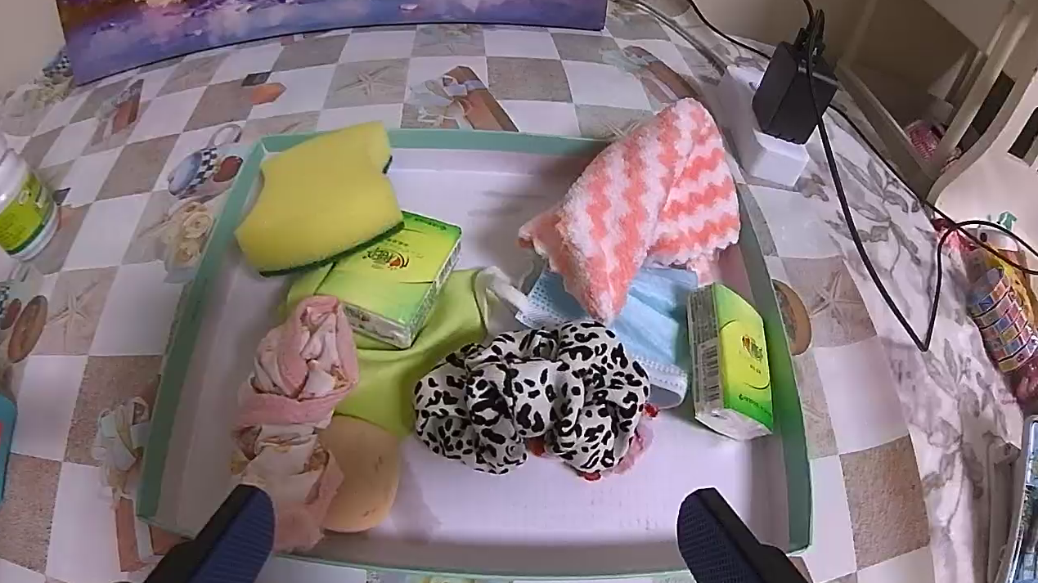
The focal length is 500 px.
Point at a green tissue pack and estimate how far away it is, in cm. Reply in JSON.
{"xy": [387, 283], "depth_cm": 21.8}
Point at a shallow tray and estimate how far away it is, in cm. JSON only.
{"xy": [536, 519], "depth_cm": 20.3}
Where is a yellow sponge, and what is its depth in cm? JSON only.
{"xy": [328, 198], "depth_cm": 21.7}
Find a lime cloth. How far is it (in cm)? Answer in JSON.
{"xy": [391, 372], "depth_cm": 21.9}
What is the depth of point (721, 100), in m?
0.354
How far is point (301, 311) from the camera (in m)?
0.197
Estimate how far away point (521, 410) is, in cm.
17.6
